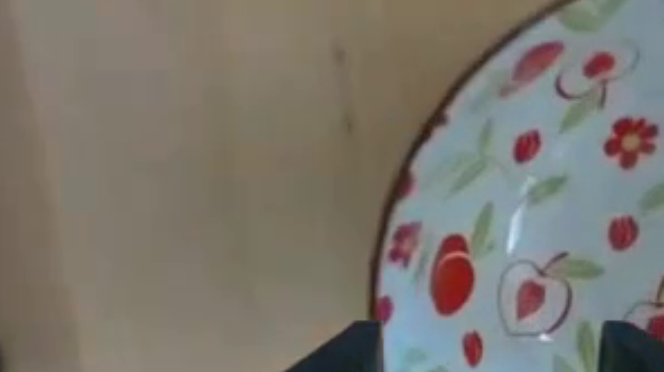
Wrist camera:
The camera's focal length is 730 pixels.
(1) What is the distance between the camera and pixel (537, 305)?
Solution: Approximately 170 mm
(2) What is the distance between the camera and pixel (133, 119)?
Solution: Approximately 172 mm
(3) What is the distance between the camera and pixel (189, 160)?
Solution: Approximately 173 mm
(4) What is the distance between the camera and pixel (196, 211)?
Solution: Approximately 175 mm
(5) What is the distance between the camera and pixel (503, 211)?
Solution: Approximately 164 mm
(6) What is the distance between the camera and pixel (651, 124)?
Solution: Approximately 159 mm
